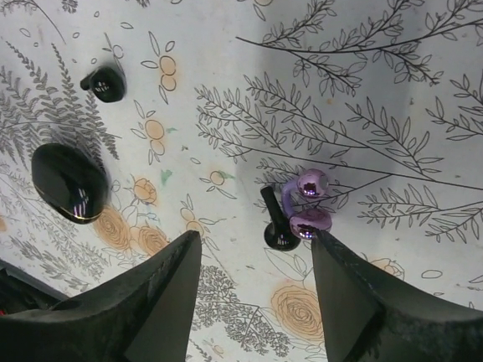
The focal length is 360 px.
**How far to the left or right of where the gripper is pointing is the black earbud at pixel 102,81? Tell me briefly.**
Around 0.077 meters left.

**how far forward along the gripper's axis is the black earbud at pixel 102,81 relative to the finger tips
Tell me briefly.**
0.075 meters along the approach axis.

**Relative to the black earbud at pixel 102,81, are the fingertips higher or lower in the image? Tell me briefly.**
The fingertips are lower in the image.

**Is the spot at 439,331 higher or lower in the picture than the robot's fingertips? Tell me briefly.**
The spot at 439,331 is lower in the picture.

